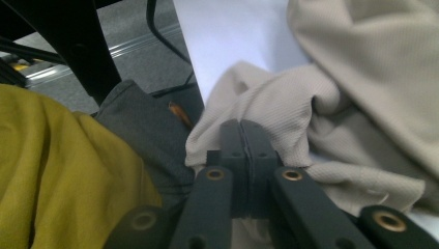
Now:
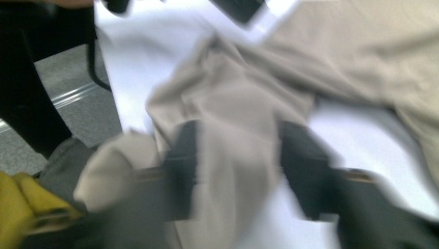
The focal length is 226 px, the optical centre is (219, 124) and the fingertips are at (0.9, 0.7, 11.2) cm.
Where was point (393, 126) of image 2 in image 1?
out of view
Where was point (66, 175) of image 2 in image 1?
[122, 115]
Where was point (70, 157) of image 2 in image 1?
[127, 98]
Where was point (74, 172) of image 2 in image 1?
[129, 113]
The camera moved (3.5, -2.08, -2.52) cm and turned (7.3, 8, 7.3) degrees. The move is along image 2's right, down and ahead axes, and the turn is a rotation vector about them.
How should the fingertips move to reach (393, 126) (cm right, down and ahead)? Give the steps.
Same point in image 1: out of view, so can't triangulate
Estimated depth ≈ 16.5 cm
Right of the camera ≈ 12.9 cm
Down from the camera ≈ 0.1 cm
From the fingertips = (right, down, depth) − fingertips = (12.9, 0.1, 16.5) − (0.9, 0.7, 11.2) = (12.0, -0.6, 5.3) cm
Between the fingers? no
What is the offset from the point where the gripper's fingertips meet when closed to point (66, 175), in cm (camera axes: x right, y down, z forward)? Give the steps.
Same point in image 1: (122, 115)
Lens distortion: small, but the point shifts too little to triangulate reliably
Estimated depth ≈ 24.4 cm
Right of the camera = (x − centre x) × depth / focal length = (66 − 219) × 24.4 / 226 = -16.5 cm
Down from the camera = (y − centre y) × depth / focal length = (175 − 124) × 24.4 / 226 = 5.5 cm
From the fingertips = (right, down, depth) − fingertips = (-16.5, 5.5, 24.4) − (0.9, 0.7, 11.2) = (-17.4, 4.8, 13.2) cm
Between the fingers? no
